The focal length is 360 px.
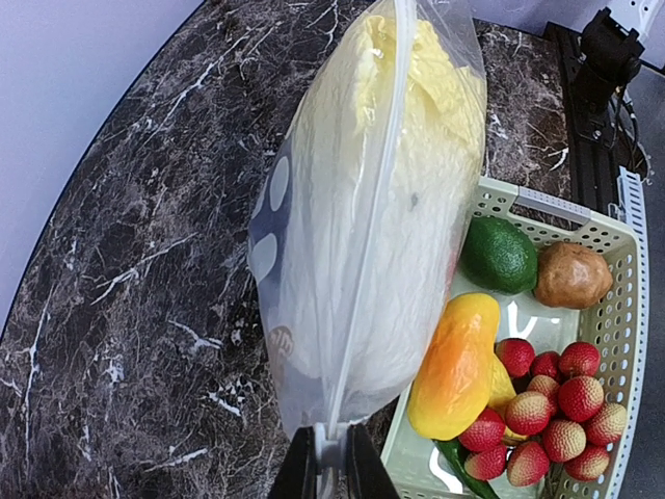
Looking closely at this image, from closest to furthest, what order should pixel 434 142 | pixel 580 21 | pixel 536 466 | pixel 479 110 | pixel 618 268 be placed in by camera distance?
pixel 434 142 → pixel 479 110 → pixel 536 466 → pixel 618 268 → pixel 580 21

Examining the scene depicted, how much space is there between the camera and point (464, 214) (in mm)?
150

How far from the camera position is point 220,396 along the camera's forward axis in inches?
12.92

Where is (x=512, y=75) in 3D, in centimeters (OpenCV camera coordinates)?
(28.8, -26.7, 44.4)

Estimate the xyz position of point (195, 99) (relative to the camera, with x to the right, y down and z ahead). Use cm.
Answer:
(-19.4, -23.1, 48.6)

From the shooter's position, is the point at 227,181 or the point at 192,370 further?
the point at 227,181

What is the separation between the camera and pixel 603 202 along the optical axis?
354 mm

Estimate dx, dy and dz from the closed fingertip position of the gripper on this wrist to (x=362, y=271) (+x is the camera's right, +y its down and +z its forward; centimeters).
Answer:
(0.8, -4.8, 0.8)

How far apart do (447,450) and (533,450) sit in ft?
0.255

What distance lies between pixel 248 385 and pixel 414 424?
171 millimetres

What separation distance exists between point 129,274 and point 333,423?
386 millimetres

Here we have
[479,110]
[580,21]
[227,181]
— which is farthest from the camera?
[580,21]

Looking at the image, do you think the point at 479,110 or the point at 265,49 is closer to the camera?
the point at 479,110

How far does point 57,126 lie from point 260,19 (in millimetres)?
400

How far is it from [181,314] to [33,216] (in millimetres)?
329

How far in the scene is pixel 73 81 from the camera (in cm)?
43.0

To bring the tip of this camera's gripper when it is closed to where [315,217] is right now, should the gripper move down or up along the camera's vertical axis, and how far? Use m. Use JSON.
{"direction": "up", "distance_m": 0.065}

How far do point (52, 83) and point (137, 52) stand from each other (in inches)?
7.48

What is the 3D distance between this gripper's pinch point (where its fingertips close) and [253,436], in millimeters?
262

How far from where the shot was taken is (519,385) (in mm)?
284

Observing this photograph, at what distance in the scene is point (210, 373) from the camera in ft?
1.107

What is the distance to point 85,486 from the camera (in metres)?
0.296

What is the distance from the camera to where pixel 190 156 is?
44.3 centimetres

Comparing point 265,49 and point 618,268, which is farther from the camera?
point 265,49

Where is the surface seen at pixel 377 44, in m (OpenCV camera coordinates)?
(0.021, -0.080, 0.121)

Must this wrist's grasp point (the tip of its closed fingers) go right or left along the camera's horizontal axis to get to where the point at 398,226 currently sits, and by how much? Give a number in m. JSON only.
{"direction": "right", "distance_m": 0.024}

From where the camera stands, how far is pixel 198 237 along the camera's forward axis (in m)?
0.396
